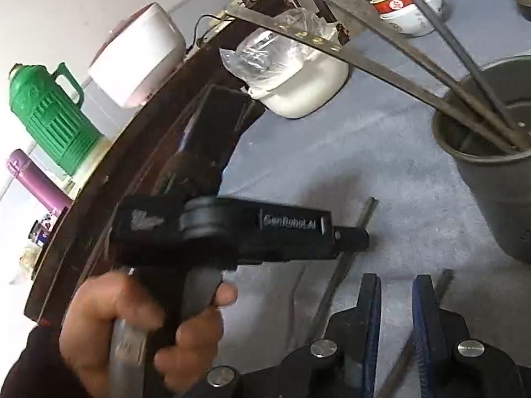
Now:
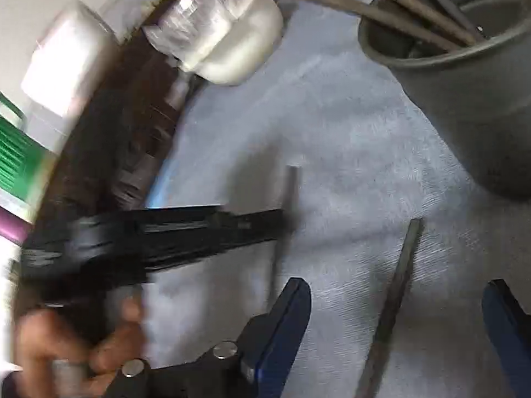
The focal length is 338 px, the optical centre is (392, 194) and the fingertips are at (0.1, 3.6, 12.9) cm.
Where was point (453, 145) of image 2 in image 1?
[487, 218]
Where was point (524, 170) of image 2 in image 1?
out of view
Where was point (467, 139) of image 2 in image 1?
[499, 215]
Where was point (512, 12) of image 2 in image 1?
out of view
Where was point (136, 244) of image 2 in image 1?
[238, 234]
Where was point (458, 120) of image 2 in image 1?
[495, 201]
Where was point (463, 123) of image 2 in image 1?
[498, 203]
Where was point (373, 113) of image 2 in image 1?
[423, 176]
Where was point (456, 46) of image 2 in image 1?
[501, 142]
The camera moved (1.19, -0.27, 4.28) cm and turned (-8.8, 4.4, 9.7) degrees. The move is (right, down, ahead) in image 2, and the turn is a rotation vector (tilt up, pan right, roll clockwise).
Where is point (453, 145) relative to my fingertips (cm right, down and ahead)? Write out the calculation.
In image 1: (487, 218)
Lens distortion: small
Without the rotation = (487, 218) rotated by (8.8, -4.4, -9.7) degrees = (458, 152)
Disparity in y = 152 - 145 = 7 px, too small to triangulate
Depth by eye ~ 14.9 cm
Right of the camera = (x - centre x) * depth / focal length = (453 - 392) * 14.9 / 338 = 2.7 cm
Down from the camera = (y - centre y) * depth / focal length = (145 - 194) * 14.9 / 338 = -2.2 cm
Offset = (right, down, depth) - fingertips = (2.7, -2.2, 14.9) - (0.1, 3.6, 12.9) = (2.6, -5.8, 2.0) cm
Is that point where the fingertips would close? no
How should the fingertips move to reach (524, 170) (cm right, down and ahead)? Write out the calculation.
In image 1: out of view, so can't triangulate
Depth by eye ~ 13.8 cm
Right of the camera ~ 5.7 cm
Down from the camera ~ -1.0 cm
Offset = (right, down, depth) - fingertips = (5.7, -1.0, 13.8) - (0.1, 3.6, 12.9) = (5.6, -4.6, 0.9) cm
Is that point where the fingertips would close? no
